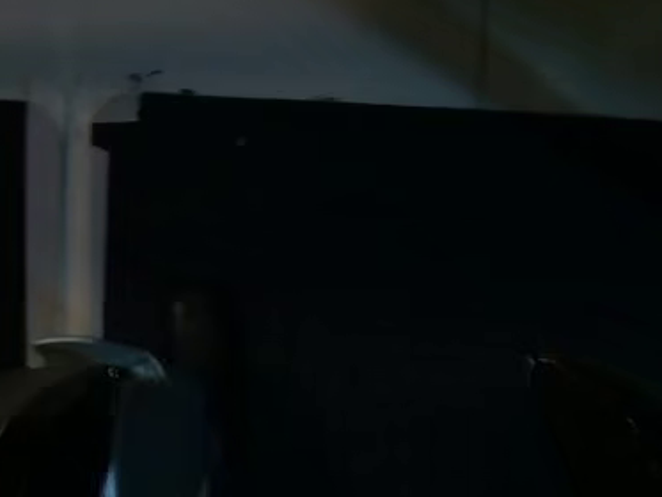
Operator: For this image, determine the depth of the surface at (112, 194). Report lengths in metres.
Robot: 0.622m.
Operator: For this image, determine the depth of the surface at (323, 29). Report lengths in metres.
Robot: 0.634m.
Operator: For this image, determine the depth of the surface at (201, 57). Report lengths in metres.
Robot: 0.627m.
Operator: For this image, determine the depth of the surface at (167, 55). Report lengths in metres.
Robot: 0.626m.
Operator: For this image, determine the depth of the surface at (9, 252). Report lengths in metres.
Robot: 0.615m.
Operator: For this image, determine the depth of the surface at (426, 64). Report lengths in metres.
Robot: 0.640m.
